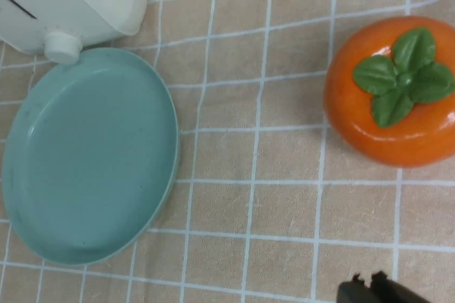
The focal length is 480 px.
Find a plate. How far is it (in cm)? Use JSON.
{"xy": [93, 148], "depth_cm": 43.3}
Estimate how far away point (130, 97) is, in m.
0.421
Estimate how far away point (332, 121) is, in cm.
29.3
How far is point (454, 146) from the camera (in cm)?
26.4
